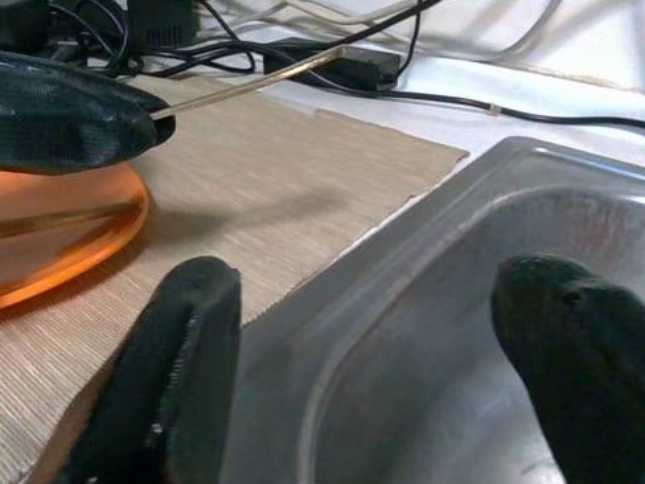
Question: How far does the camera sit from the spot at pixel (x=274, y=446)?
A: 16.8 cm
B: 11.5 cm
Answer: A

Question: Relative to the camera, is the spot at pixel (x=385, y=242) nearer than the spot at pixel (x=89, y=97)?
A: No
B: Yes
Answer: A

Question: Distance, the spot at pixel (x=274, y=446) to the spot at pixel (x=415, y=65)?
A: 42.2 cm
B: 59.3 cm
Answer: A

